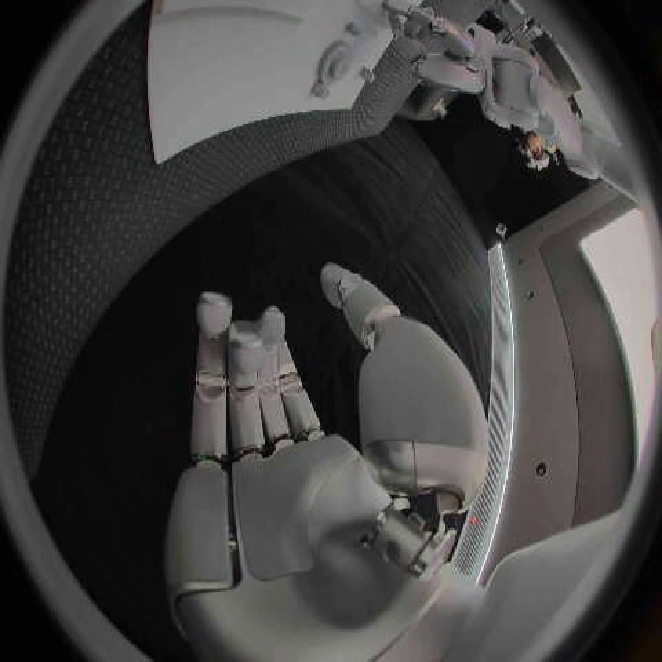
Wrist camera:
farther object (pixel (299, 126) | pixel (207, 152)) ... Pixel (299, 126)
camera-to-pixel (237, 134) distance ... 166 mm
pixel (185, 207) distance to camera ... 179 mm
